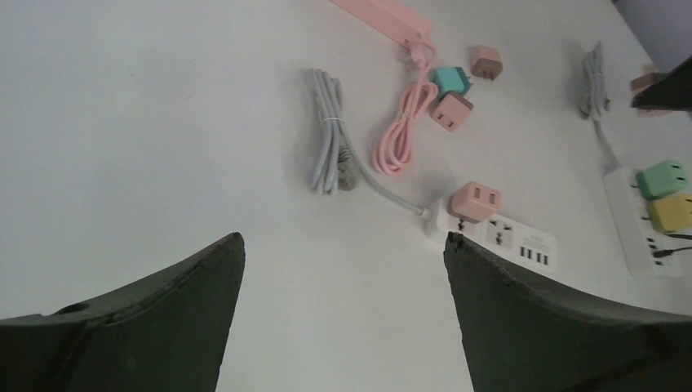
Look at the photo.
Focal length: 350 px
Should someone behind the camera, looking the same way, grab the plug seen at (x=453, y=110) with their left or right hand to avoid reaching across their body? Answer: right
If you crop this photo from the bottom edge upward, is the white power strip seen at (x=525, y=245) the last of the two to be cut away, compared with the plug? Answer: no
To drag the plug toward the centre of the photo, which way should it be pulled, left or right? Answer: left
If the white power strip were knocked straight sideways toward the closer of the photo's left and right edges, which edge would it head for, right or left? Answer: right
